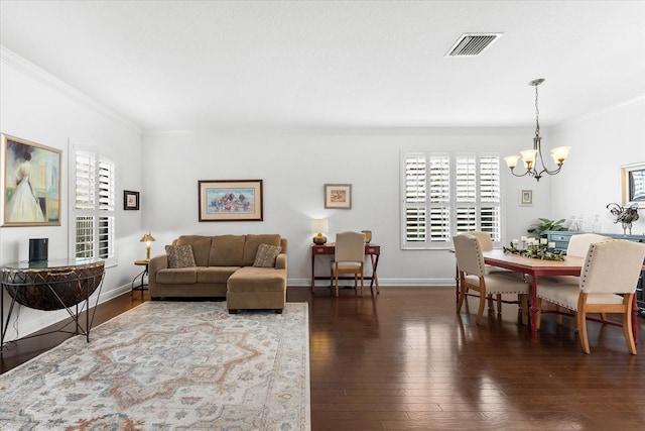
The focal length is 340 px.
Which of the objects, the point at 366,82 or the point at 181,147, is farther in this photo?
the point at 181,147

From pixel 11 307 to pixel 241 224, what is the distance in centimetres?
343

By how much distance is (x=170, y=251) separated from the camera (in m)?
5.31

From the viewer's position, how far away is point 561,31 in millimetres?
3033

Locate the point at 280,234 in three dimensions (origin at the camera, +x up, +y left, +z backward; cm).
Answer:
(-35, 78, -629)

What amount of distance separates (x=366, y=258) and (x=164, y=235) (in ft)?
12.3

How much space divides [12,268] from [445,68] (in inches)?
186

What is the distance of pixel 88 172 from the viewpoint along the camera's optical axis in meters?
4.70

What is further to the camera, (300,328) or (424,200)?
(424,200)

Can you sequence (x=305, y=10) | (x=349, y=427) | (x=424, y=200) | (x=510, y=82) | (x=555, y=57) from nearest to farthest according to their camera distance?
(x=349, y=427)
(x=305, y=10)
(x=555, y=57)
(x=510, y=82)
(x=424, y=200)

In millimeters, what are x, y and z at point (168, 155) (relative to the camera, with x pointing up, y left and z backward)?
(1106, 2857, -6312)

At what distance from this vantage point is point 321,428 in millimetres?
2010

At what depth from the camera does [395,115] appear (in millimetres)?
5512

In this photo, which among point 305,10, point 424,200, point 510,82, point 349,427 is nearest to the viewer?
point 349,427

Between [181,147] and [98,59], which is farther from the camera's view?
[181,147]

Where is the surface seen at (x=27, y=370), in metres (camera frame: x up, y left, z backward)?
(-1.24, 2.36, -2.71)

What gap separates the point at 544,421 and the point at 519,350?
1210 millimetres

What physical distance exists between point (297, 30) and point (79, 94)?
329 centimetres

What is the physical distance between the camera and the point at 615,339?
3.45 m

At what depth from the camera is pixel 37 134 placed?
3820 millimetres

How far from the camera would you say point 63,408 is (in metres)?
2.19

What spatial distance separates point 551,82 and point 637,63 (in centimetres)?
77

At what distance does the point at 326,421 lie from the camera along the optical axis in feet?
6.84
